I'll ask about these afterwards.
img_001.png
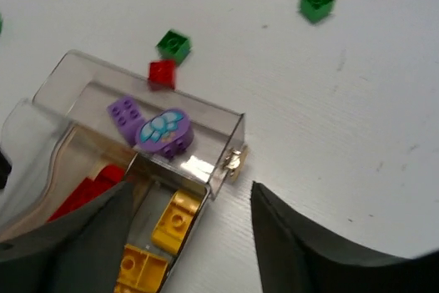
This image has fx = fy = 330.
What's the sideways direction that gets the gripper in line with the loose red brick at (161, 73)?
left
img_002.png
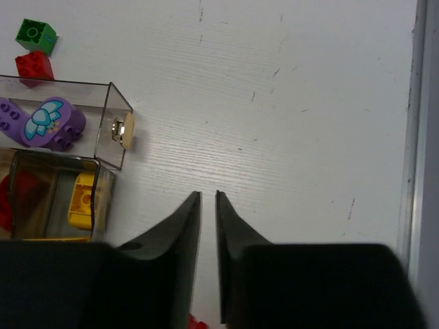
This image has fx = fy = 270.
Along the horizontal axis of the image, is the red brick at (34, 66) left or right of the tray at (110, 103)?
left
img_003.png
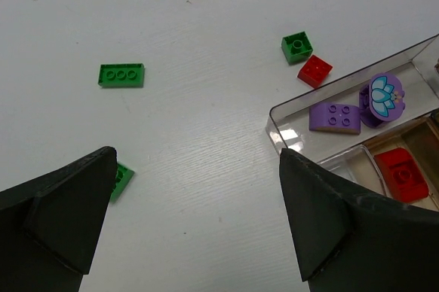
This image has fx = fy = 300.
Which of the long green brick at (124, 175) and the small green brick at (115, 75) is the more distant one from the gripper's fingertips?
the small green brick
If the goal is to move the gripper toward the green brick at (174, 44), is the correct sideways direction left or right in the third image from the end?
left
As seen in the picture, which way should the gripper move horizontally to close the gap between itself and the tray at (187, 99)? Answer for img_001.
left
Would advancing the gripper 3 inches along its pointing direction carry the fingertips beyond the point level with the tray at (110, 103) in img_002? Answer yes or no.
no
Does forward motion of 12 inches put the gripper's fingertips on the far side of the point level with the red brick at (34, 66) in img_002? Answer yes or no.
yes
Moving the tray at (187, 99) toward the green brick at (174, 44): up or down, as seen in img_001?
up
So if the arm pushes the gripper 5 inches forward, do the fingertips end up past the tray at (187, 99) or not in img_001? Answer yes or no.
no
